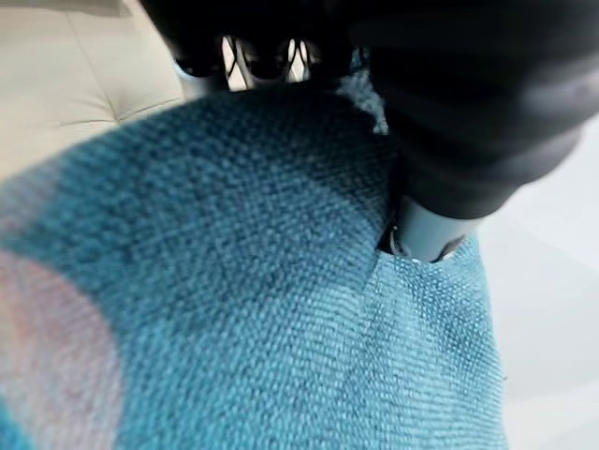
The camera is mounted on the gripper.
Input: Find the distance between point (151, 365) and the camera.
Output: It's about 64 mm away.
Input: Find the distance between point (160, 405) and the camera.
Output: It's about 64 mm away.
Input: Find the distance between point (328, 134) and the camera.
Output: It's about 86 mm away.
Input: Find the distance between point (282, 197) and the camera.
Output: It's about 80 mm away.
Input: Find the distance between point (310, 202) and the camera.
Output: It's about 82 mm away.
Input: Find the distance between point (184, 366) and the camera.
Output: It's about 67 mm away.
